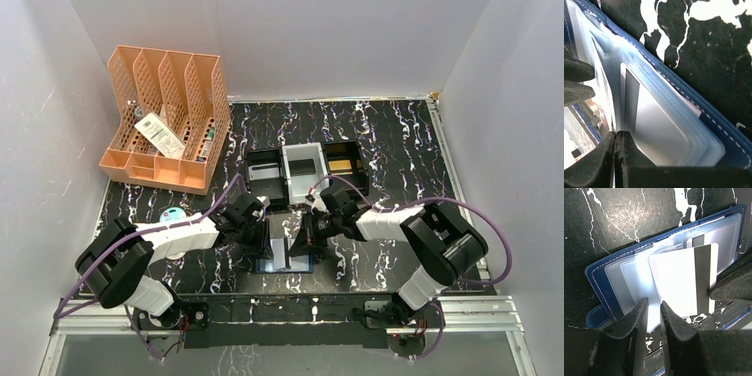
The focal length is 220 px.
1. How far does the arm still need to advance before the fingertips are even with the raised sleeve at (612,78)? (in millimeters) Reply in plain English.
The raised sleeve at (612,78) is 13 mm ahead.
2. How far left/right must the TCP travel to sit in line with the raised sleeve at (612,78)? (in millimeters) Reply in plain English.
Looks like 1 mm left.
